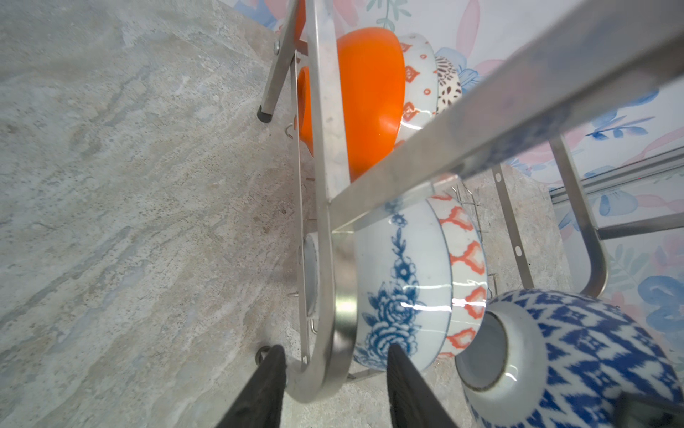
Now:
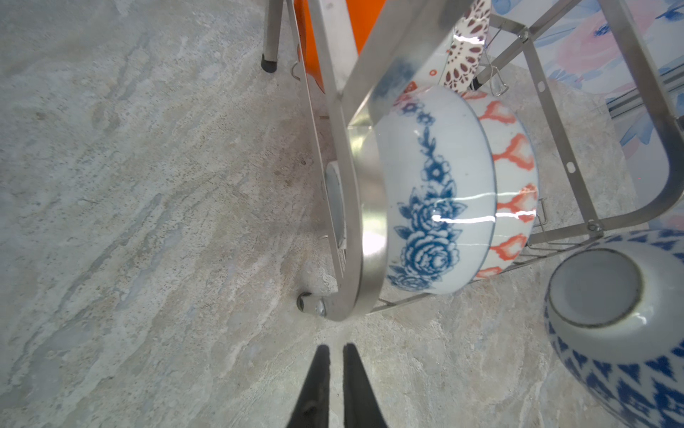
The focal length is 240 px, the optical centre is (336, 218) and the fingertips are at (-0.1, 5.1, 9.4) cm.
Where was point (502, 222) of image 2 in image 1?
[455, 321]
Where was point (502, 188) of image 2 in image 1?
[457, 288]
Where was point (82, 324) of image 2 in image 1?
[1, 368]
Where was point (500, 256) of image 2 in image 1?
[453, 345]
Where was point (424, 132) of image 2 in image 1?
[397, 233]
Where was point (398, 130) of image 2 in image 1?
[375, 226]
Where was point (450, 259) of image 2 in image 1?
[409, 349]
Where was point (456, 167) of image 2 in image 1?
[421, 270]
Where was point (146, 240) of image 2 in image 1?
[103, 275]
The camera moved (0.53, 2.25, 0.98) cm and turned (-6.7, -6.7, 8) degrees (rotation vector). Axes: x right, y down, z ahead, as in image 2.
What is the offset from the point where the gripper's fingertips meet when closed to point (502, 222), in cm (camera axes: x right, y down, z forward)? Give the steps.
Same point in image 1: (455, 321)
Lens distortion: small, but non-square pixels can throw off triangulation
Estimated depth ≈ 10.5 cm
Right of the camera = (x - centre x) * depth / focal length = (502 - 336) * 10.5 / 240 = 7.3 cm
Down from the camera = (y - centre y) * depth / focal length = (222 - 218) * 10.5 / 240 = 0.2 cm
Offset = (right, down, depth) - fingertips = (7.3, 0.2, 10.5) - (-0.1, 5.1, 9.4) = (7.4, -4.9, 1.1) cm
Between the fingers? no
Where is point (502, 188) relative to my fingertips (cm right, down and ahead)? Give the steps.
Same point in image 1: (457, 288)
Lens distortion: small, but non-square pixels can throw off triangulation
Estimated depth ≈ 10.5 cm
Right of the camera = (x - centre x) * depth / focal length = (502 - 336) * 10.5 / 240 = 7.3 cm
Down from the camera = (y - centre y) * depth / focal length = (188 - 218) * 10.5 / 240 = -1.3 cm
Offset = (right, down, depth) - fingertips = (7.3, -1.3, 10.5) - (-0.1, 5.1, 9.4) = (7.4, -6.4, 1.1) cm
Between the fingers? no
